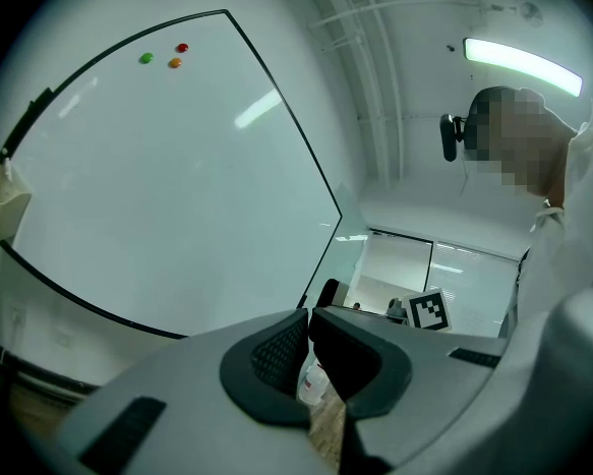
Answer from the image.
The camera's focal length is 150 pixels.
### How far is the spot at pixel 439,140 from where the picture was taken?
A: 0.39 m B: 2.73 m C: 0.75 m D: 1.43 m
D

### I want to know how far the spot at pixel 372,144 is from the camera.
A: 4.39 m B: 2.08 m
B

### Looking at this photo, is the spot at pixel 434,226 or the spot at pixel 179,223 farther from where the picture was taken?
A: the spot at pixel 434,226 B: the spot at pixel 179,223
A

### How far does the camera sit from the spot at pixel 446,211?
A: 3.41 m B: 1.69 m
B

### Let me know the depth of the spot at pixel 357,240.
A: 1.93 m B: 1.00 m
A

### What's the distance to the spot at pixel 351,112 from the camera position?
A: 4.20 m B: 6.70 m C: 2.63 m D: 1.65 m
D

### Distance, the spot at pixel 357,240 to the spot at pixel 434,226?
A: 2.33 m B: 1.20 m
B

